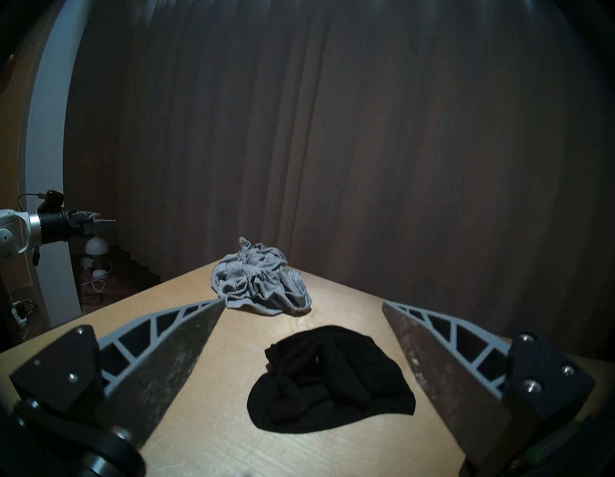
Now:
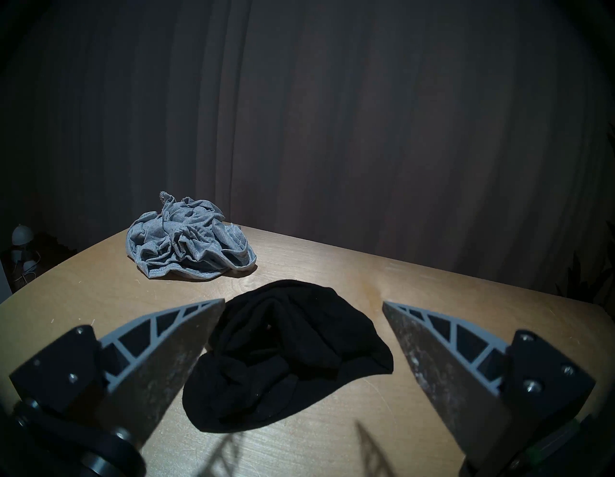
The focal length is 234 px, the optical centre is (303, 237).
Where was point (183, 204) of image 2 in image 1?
[257, 250]
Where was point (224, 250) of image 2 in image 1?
[286, 293]
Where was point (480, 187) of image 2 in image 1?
[534, 247]
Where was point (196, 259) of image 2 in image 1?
[265, 297]
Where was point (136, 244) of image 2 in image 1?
[219, 279]
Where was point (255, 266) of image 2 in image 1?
[309, 309]
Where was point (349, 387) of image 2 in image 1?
[374, 419]
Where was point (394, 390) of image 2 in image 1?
[411, 427]
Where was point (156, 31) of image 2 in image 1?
[238, 89]
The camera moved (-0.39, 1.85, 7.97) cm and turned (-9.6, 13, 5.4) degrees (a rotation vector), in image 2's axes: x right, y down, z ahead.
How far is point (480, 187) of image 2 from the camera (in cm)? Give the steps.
Same point in image 1: (534, 247)
Lens distortion: too large to triangulate
Estimated depth ≈ 81.0 cm
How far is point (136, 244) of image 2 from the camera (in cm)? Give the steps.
Same point in image 1: (219, 279)
Lens distortion: too large to triangulate
Estimated depth ≈ 32.6 cm
